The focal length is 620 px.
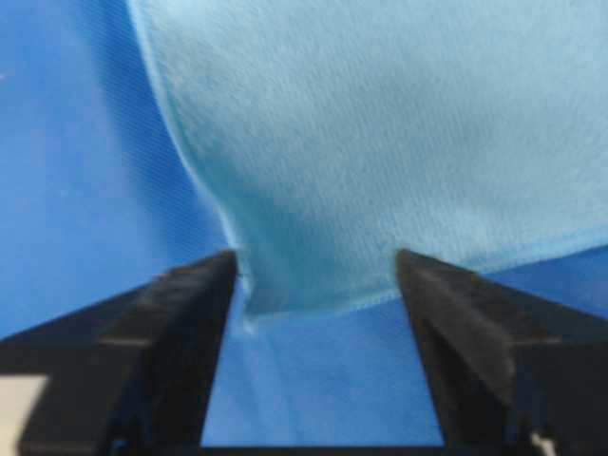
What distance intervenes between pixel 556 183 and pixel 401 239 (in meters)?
0.05

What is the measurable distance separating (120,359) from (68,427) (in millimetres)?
11

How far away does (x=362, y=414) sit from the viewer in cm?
21.4

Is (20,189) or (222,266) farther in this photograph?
(20,189)

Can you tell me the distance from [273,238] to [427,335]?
87mm

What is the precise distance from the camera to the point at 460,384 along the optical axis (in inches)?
4.81

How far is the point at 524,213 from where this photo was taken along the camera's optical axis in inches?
7.77

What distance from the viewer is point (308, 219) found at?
20.6cm

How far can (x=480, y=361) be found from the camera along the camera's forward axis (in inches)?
3.89

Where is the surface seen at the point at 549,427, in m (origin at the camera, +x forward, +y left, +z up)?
(0.078, -0.031, -0.024)

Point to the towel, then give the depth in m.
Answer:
(399, 123), 0.198 m

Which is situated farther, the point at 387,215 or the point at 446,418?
the point at 387,215

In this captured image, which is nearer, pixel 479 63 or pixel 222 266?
pixel 222 266

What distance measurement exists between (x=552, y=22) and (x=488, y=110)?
0.102 feet

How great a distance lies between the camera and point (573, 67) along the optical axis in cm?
18.8

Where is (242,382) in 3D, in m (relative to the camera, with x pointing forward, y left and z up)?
(0.221, 0.021, -0.052)

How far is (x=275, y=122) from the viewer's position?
7.91 inches

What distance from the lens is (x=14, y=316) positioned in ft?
0.77
